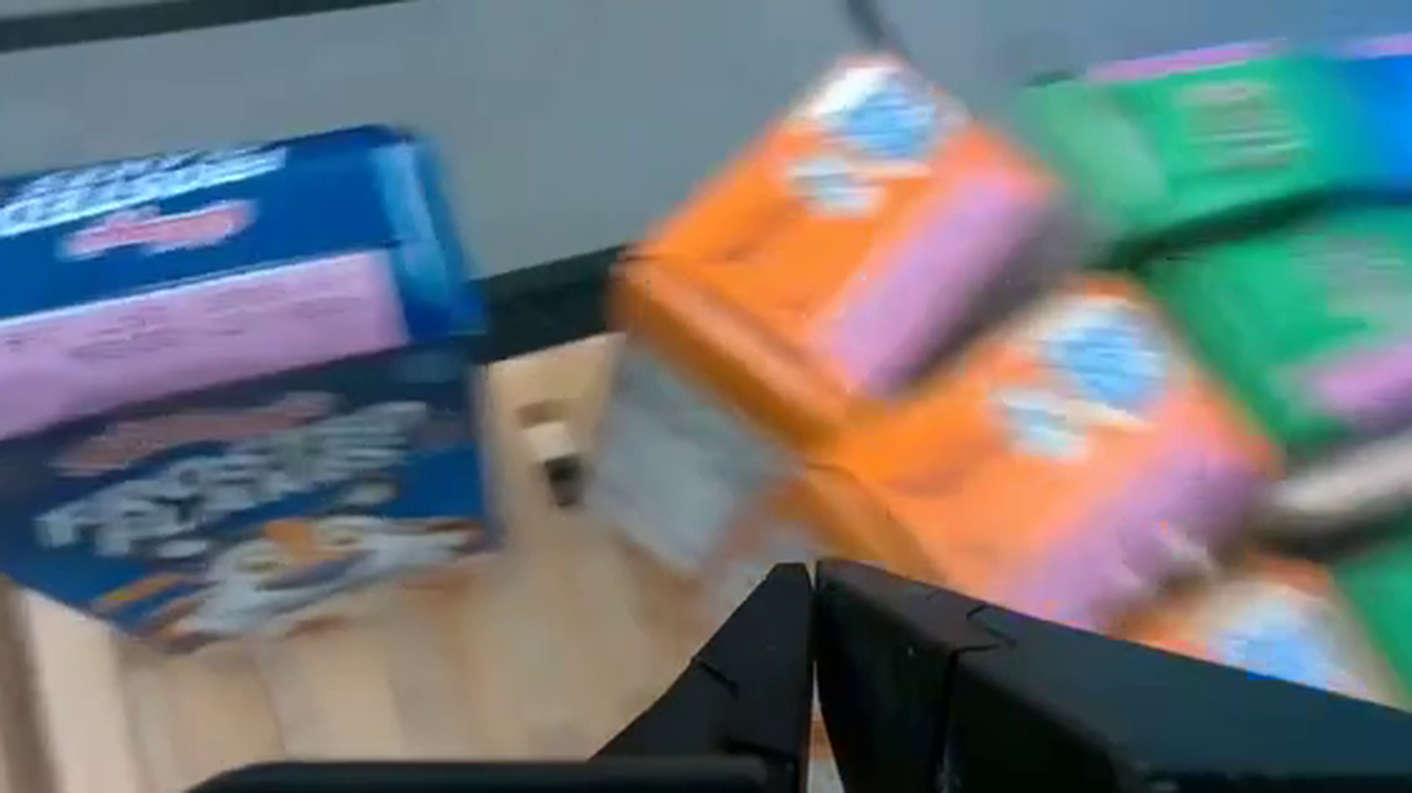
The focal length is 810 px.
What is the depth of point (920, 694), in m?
0.065
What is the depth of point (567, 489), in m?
0.231
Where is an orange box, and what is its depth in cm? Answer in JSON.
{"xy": [1057, 479], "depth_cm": 12.4}
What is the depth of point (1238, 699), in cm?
5.4
